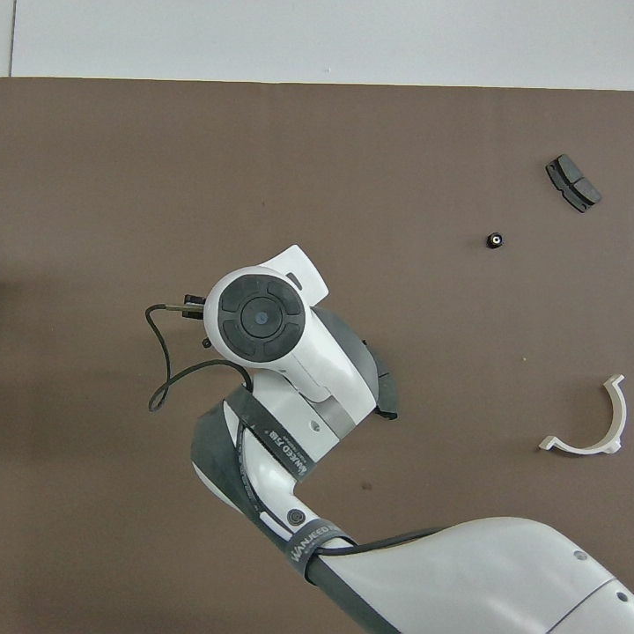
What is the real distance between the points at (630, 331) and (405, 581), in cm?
67.2
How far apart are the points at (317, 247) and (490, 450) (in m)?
0.382
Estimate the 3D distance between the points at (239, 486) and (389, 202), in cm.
55.3
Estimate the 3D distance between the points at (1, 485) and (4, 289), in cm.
27.8
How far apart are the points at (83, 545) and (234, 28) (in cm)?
80.1
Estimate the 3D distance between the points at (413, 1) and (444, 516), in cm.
79.2
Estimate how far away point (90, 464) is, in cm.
85.3
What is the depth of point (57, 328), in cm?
87.5
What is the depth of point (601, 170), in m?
0.915
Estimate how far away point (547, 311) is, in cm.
88.7
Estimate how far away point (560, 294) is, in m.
0.887
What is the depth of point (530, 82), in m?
0.935
